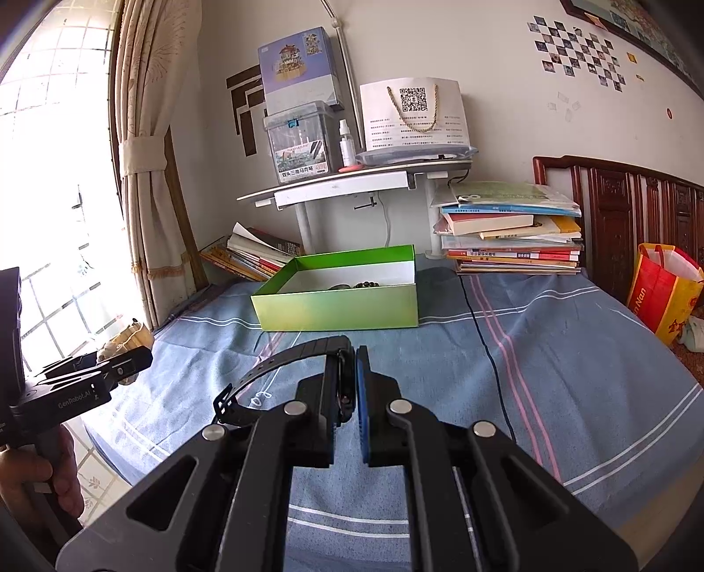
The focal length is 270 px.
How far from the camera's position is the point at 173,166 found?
571 millimetres

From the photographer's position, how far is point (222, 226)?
0.81 meters

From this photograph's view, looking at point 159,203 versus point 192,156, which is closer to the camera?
point 159,203

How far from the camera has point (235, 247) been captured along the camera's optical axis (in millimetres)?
625

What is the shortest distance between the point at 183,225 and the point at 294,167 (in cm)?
34.1

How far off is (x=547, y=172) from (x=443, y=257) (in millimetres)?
417

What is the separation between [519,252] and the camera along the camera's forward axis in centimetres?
46.6

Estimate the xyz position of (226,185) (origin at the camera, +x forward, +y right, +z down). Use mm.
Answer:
(773, -391, -325)

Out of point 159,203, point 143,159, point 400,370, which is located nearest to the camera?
point 400,370

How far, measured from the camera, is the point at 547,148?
1.768 ft

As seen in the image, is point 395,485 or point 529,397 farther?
point 529,397

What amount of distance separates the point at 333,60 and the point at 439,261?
598 millimetres

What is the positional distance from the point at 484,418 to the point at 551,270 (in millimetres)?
388

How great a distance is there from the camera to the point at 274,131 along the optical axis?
545mm

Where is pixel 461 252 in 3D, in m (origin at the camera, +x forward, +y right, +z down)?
(0.527, 0.235, -0.069)

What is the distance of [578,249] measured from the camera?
0.40 meters

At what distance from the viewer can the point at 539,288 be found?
1.325 ft
